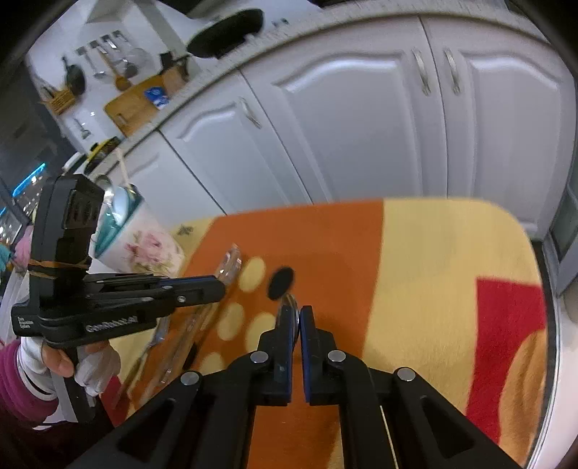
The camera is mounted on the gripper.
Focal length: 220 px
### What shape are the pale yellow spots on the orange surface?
The pale yellow spots are round.

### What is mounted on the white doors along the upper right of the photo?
Metal handles are mounted on the white doors.

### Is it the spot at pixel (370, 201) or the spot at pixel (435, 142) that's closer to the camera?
That would be the spot at pixel (370, 201).

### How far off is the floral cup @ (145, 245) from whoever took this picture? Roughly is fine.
Around 10 inches.

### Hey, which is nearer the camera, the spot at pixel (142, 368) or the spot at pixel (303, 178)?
The spot at pixel (142, 368) is the nearer one.

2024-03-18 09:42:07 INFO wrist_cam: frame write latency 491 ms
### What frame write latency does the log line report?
491 ms

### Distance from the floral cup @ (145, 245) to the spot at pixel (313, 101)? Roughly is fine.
They're about 19 inches apart.

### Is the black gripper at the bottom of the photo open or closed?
Closed or nearly closed

